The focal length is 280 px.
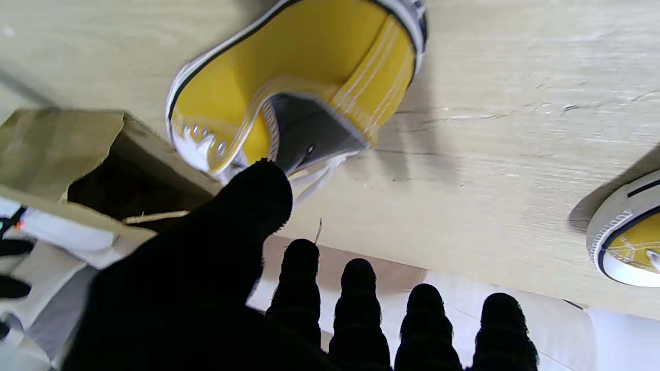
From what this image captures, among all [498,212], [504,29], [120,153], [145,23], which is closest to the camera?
[504,29]

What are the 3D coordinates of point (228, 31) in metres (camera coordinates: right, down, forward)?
(-0.061, -0.092, 0.163)

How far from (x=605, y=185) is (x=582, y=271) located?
18.6 centimetres

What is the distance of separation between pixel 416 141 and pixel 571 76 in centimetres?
9.0

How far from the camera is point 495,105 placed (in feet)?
0.517

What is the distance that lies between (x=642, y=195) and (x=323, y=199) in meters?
0.262

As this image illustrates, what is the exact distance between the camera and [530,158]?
0.185 metres

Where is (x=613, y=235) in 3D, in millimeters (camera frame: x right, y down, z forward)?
(181, 30, 178)

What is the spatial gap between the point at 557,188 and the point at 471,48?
0.136 m

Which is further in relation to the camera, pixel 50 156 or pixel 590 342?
pixel 590 342

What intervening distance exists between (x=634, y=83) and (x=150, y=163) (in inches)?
19.05

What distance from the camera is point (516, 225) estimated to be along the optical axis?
0.864ft

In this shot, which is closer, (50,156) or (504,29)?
(504,29)

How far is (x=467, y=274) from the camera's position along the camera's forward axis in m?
0.427

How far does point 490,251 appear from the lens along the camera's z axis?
33.0 centimetres

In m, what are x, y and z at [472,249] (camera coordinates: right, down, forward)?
(0.168, 0.071, 0.339)

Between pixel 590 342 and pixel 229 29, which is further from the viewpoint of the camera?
pixel 590 342

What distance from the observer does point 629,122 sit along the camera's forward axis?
142 millimetres

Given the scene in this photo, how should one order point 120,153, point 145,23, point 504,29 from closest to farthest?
point 504,29, point 145,23, point 120,153

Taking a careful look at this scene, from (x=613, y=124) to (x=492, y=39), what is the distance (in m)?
0.084

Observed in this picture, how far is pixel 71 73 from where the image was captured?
252 mm

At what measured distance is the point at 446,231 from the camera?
31.6cm

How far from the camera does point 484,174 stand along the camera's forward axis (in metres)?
0.212
